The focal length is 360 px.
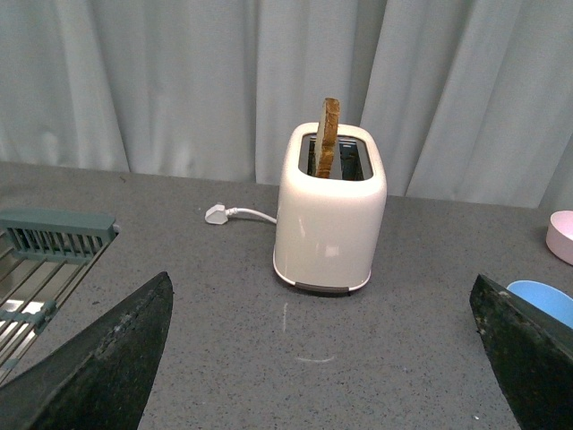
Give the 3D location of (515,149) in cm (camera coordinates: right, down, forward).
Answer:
(42.0, -13.0, 65.0)

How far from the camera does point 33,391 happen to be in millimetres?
59

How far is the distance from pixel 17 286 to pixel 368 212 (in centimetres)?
52.6

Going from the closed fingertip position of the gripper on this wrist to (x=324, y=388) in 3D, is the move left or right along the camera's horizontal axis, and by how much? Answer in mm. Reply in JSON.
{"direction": "right", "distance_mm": 30}

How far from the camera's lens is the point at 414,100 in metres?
0.627

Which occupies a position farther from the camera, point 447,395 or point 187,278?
point 187,278

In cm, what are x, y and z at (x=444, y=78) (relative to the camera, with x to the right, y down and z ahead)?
(26.8, -24.0, 59.9)

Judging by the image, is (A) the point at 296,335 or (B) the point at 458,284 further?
(B) the point at 458,284

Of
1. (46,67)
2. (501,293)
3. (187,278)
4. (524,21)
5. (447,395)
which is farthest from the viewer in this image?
(46,67)

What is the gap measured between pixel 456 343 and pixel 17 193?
0.784 m

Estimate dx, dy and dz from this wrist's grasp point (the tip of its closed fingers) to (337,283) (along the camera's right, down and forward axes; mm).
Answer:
(57, 64, 364)

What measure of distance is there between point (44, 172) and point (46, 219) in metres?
0.209

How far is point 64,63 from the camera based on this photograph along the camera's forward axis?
0.656m

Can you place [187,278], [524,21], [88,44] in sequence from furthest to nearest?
1. [88,44]
2. [524,21]
3. [187,278]

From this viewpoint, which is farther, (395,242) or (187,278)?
(395,242)

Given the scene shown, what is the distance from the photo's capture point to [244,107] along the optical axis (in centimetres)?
67.0

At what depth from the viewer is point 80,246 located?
606 mm

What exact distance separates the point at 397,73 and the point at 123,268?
0.530 metres

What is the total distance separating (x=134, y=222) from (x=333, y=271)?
1.174 feet

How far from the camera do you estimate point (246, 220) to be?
620mm

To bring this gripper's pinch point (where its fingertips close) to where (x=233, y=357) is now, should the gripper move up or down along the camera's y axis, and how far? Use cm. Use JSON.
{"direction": "down", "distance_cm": 13.5}

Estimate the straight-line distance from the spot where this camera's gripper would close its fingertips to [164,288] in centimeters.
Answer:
4.3

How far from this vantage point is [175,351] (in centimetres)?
40.2

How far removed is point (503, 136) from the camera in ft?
2.101

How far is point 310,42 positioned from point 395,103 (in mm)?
179

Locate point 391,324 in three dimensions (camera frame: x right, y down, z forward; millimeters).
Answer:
(133, 132, 450)

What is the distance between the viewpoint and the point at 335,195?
39.7 centimetres
